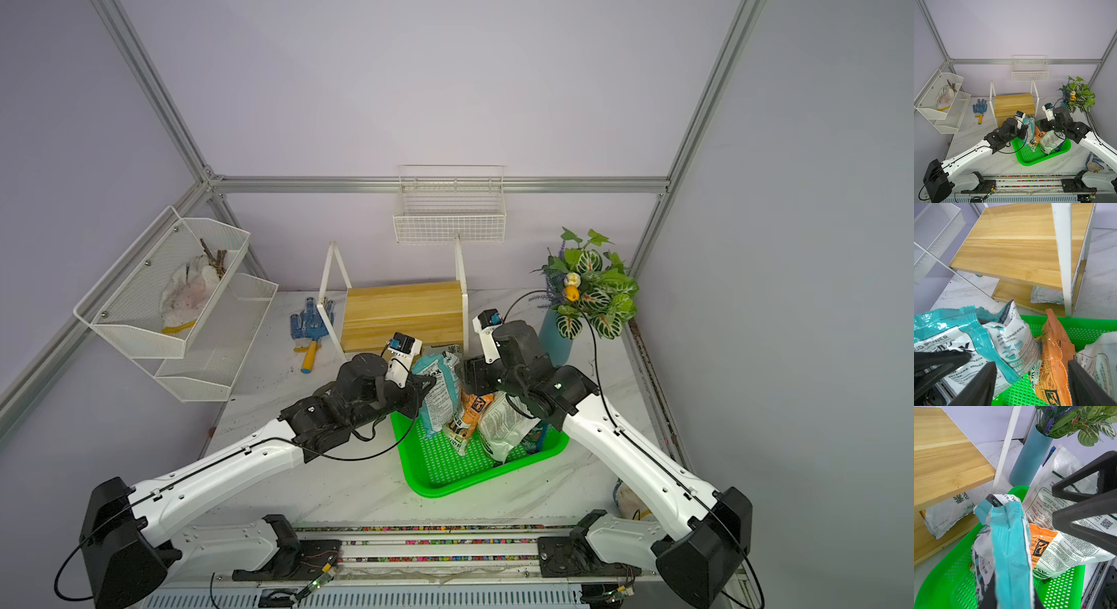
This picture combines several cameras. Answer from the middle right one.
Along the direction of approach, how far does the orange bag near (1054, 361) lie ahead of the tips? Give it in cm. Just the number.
5.9
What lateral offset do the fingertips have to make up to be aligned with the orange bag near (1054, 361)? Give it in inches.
1.5 right
